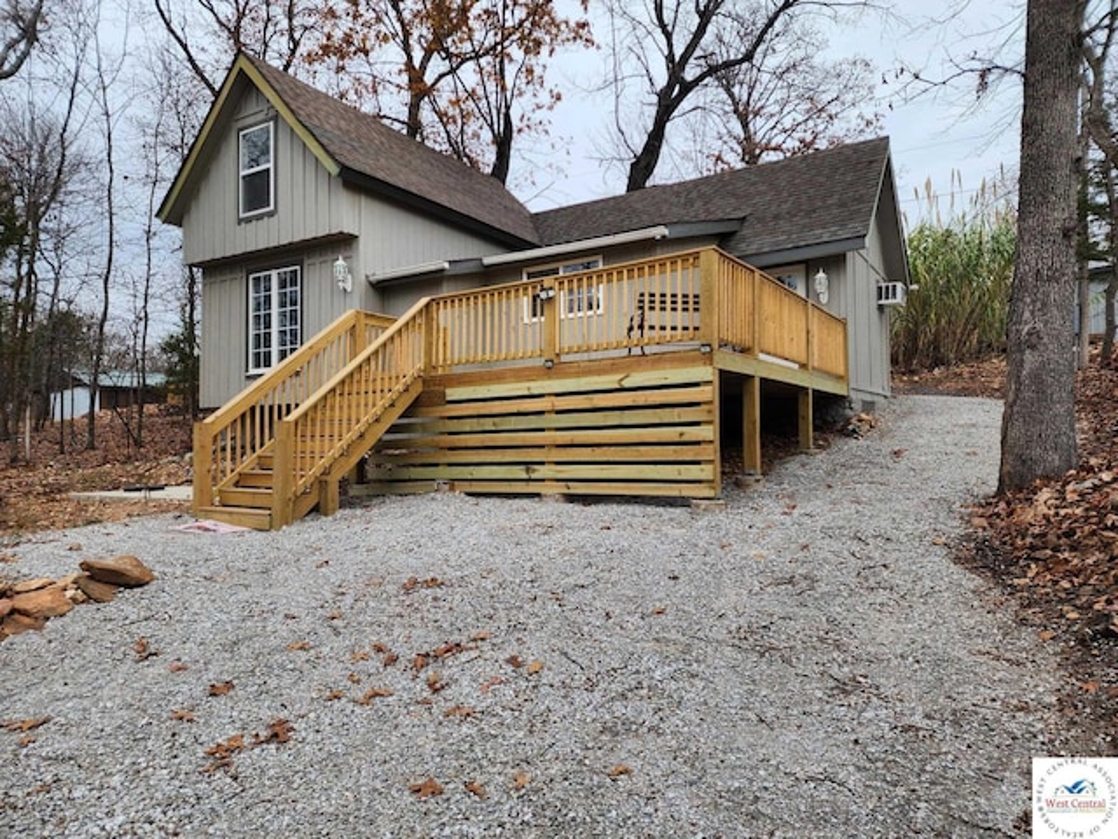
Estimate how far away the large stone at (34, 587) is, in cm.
443.8
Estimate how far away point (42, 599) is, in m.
4.211
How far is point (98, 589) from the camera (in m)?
4.445
